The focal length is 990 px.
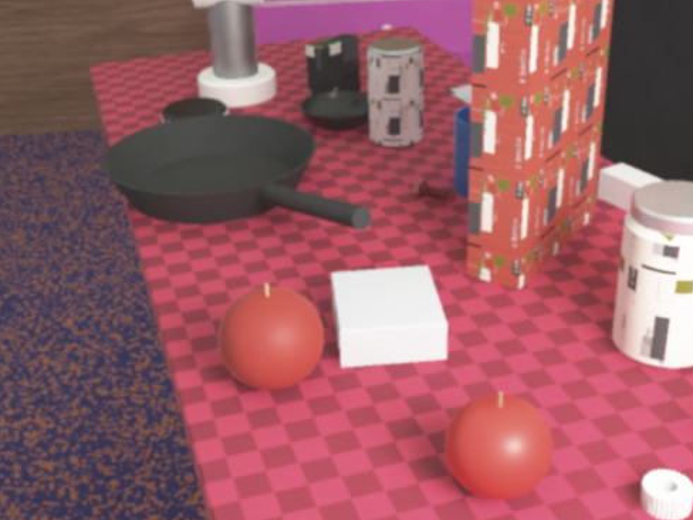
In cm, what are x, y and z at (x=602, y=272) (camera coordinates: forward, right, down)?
(92.1, 23.8, 1.1)

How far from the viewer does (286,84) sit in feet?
4.77

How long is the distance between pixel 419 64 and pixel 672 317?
530 millimetres

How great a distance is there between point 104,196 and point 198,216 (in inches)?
76.48

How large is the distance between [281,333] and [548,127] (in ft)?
1.02

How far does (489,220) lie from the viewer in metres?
0.88

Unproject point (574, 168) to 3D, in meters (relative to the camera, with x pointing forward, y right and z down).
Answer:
(0.941, 0.216, -0.087)

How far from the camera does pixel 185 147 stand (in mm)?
1201

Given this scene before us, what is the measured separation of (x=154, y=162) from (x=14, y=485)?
0.87 metres

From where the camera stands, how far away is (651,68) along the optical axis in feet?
5.35

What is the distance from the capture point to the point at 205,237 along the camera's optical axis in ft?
3.33

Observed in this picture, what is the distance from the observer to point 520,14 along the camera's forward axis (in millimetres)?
786

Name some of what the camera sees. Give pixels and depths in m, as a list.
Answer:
- jar (672,273): 0.734 m
- box (334,64): 1.356 m
- can (395,93): 1.174 m

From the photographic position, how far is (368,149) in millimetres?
1213

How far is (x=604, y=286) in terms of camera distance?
897 millimetres

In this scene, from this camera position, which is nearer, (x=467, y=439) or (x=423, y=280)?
(x=467, y=439)
